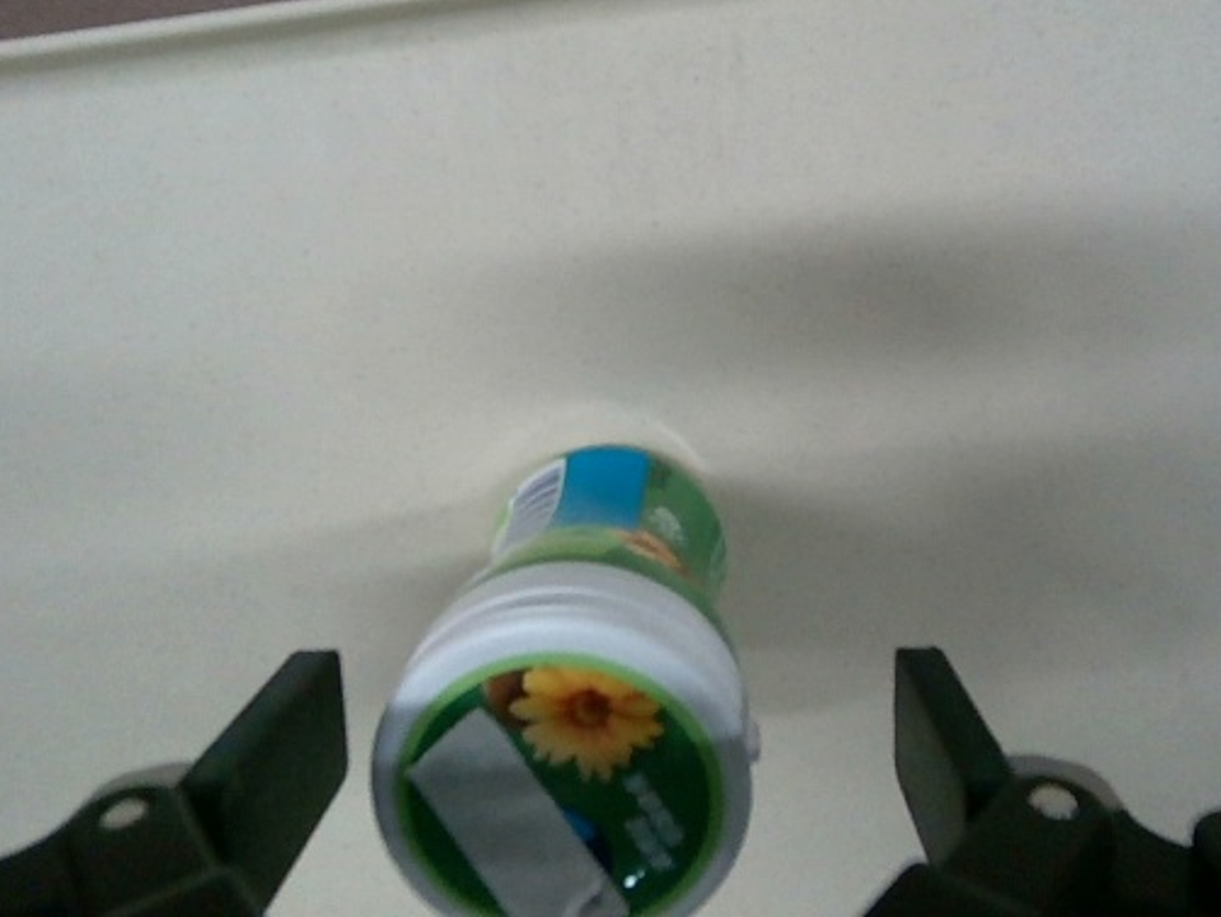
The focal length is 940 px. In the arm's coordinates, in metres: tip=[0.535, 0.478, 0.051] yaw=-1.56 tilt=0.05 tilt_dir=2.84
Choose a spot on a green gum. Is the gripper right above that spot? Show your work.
Green gum: at (584, 723)
Where the gripper would land: (623, 656)
Offset right in the picture ≈ -0.003 m
Offset up in the picture ≈ 0.006 m (measured in the arm's xy plane; from this camera angle, the point appears below the landing spot)
Picture right, in the arm's axes = (cos(yaw), sin(yaw)) = (cos(-1.56), sin(-1.56)) = (0.011, -1.000)
Picture up, in the arm's axes = (-sin(yaw), cos(yaw)) = (1.000, 0.011)
Move = offset right × picture right + offset up × picture up = -0.003 × (0.011, -1.000) + 0.006 × (1.000, 0.011) = (0.006, 0.003) m
New position = tip + move = (0.535, 0.478) + (0.006, 0.003) = (0.541, 0.481) m
Length of the move = √(0.006² + 0.003²) = 0.007 m
Lined up (within 0.02 m)? 0.007 < 0.02, so yes
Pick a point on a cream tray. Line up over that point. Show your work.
Cream tray: at (988, 117)
Where the gripper would land: (623, 656)
Offset right in the picture ≈ 0.074 m
Offset up in the picture ≈ 0.089 m
Picture right, in the arm's axes = (cos(yaw), sin(yaw)) = (cos(-1.56), sin(-1.56)) = (0.011, -1.000)
Picture up, in the arm's axes = (-sin(yaw), cos(yaw)) = (1.000, 0.011)
Move = offset right × picture right + offset up × picture up = 0.074 × (0.011, -1.000) + 0.089 × (1.000, 0.011) = (0.090, -0.073) m
New position = tip + move = (0.535, 0.478) + (0.090, -0.073) = (0.625, 0.405) m
Length of the move = √(0.090² + (-0.073)²) = 0.116 m
Already lined up (within 0.02 m)? 0.116 ≥ 0.02, so no
